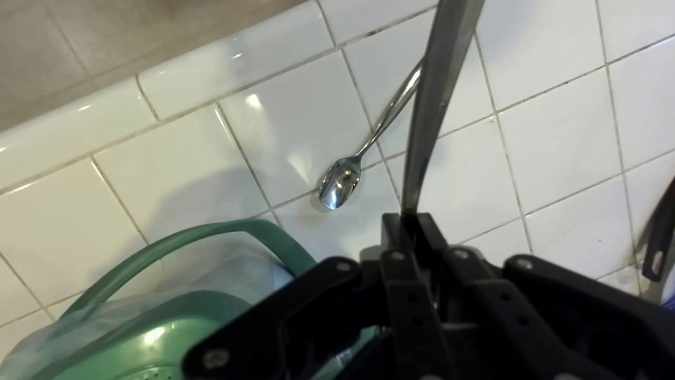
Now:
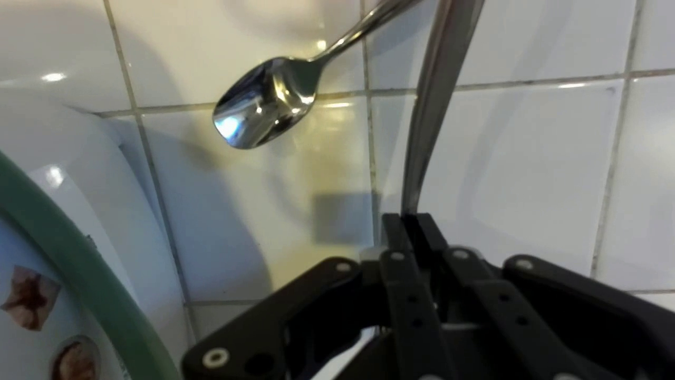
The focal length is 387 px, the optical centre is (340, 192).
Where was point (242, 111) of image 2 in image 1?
[333, 190]
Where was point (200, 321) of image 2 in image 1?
hidden
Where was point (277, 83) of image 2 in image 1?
[345, 169]
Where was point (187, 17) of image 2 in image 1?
[289, 155]
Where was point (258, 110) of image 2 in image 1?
[338, 185]
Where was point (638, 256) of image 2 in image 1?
[537, 189]
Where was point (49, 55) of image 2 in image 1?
[221, 197]
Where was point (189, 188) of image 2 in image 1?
[307, 239]
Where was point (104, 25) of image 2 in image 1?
[248, 173]
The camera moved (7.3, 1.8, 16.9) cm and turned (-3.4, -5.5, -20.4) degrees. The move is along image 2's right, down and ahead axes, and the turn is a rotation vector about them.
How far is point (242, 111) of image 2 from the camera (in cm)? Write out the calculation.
Match in image 1: (333, 190)
Lens distortion: small
Without the rotation = (333, 190) rotated by (3.4, 5.5, 20.4) degrees = (375, 172)
Disparity in x = 375 - 242 = 133 px
Pixels from centre = 375 - 340 = 35 px
Depth = (focal length × move right - pixels from centre × move ahead) / disparity = (387 × 7.3 - 35 × 16.9) / 133 = (2825.1 - 591.5) / 133 = 2233.6 / 133 = 16.8 cm
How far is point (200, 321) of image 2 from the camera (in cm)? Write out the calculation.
Match in image 1: hidden, so can't triangulate
Depth by eye ≈ 23.5 cm
